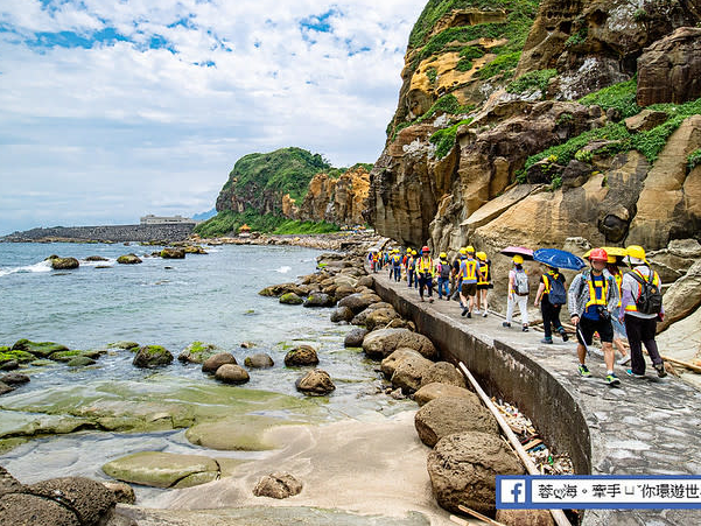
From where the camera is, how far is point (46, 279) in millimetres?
38428

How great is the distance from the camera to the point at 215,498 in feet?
21.0

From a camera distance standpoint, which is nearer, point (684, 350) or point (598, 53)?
point (684, 350)

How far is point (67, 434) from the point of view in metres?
8.77

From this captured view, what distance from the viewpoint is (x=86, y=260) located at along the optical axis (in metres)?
56.1

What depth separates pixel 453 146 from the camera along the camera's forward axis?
2386cm

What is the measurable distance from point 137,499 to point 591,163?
14.0 m

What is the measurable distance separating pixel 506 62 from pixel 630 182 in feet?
73.2

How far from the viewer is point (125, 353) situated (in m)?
15.4

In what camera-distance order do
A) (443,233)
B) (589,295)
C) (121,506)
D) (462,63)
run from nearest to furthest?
(121,506) < (589,295) < (443,233) < (462,63)

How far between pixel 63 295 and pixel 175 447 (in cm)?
2573

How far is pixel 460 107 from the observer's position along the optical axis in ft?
100

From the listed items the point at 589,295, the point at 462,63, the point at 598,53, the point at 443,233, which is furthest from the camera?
the point at 462,63

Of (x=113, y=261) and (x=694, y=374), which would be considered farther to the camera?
(x=113, y=261)

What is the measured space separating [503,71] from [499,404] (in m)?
28.4

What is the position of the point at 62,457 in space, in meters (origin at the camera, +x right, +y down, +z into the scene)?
(-4.81, 3.24, 7.83)

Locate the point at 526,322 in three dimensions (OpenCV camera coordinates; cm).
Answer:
(416, 139, 1107)

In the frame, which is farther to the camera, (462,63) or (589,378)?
(462,63)

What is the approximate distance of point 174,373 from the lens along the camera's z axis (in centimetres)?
1300

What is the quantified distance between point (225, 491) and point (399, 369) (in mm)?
5454

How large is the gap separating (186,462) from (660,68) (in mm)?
17061

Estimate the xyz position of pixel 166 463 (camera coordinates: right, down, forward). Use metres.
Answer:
(-2.90, 3.15, 7.39)

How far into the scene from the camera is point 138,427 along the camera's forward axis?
9.12 metres
